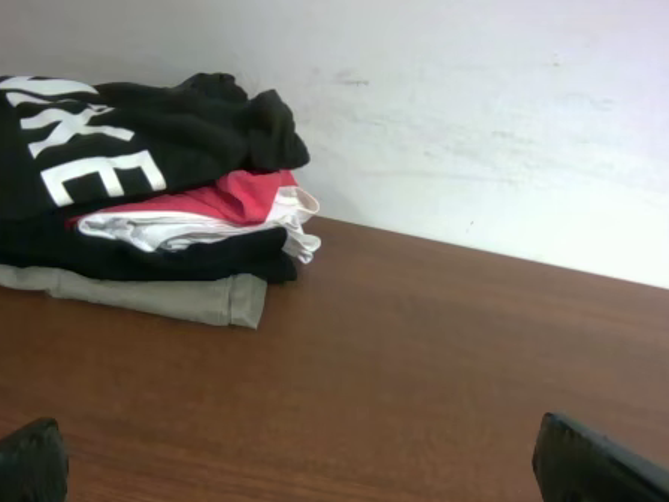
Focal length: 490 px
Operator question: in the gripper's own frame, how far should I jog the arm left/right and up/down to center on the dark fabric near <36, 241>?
21.3 centimetres left / 7.6 centimetres down.
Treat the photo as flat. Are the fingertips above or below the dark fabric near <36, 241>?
Below.
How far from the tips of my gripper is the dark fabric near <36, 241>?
Approximately 36.2 centimetres.
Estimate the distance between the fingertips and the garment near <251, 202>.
Approximately 33.4 centimetres.
